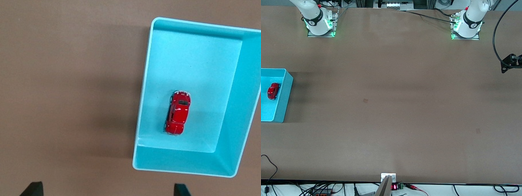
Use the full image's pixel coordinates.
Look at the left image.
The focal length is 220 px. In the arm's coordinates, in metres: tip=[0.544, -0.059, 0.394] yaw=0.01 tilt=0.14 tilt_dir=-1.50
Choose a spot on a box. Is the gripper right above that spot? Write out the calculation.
Box: at (253, 96)
Where the gripper would land: (117, 91)
Error right in the image ~ 0.283 m
Error up in the image ~ 0.003 m
Image right, in the arm's axes = (cos(yaw), sin(yaw)) = (cos(0.01), sin(0.01)) = (1.000, 0.010)
Image up, in the arm's axes = (-sin(yaw), cos(yaw)) = (-0.010, 1.000)
Move = error right * image right + error up * image up = 0.283 * (1.000, 0.010) + 0.003 * (-0.010, 1.000) = (0.283, 0.006) m
New position = tip + move = (0.544, -0.059) + (0.283, 0.006) = (0.827, -0.053) m
Length of the move = sqrt(0.283**2 + 0.006**2) = 0.283 m
Lined up (within 0.02 m)? 0.283 >= 0.02, so no
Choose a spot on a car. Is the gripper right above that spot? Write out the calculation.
Car: at (177, 112)
Where the gripper would land: (117, 91)
Error right in the image ~ 0.141 m
Error up in the image ~ -0.044 m
Image right, in the arm's axes = (cos(yaw), sin(yaw)) = (cos(0.01), sin(0.01)) = (1.000, 0.010)
Image up, in the arm's axes = (-sin(yaw), cos(yaw)) = (-0.010, 1.000)
Move = error right * image right + error up * image up = 0.141 * (1.000, 0.010) + (-0.044) * (-0.010, 1.000) = (0.141, -0.043) m
New position = tip + move = (0.544, -0.059) + (0.141, -0.043) = (0.685, -0.102) m
Length of the move = sqrt(0.141**2 + (-0.043)**2) = 0.147 m
Lined up (within 0.02 m)? 0.147 >= 0.02, so no
